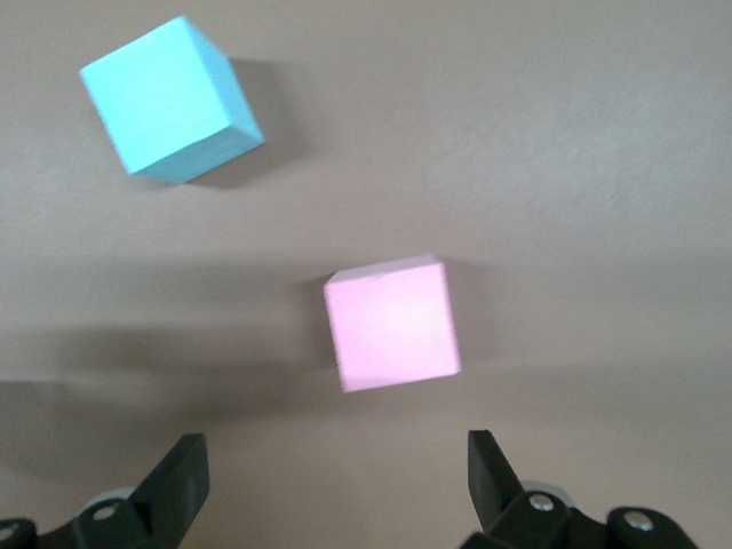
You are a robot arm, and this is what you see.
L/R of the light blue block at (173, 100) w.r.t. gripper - Left
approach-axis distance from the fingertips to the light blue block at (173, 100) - 6.9 cm
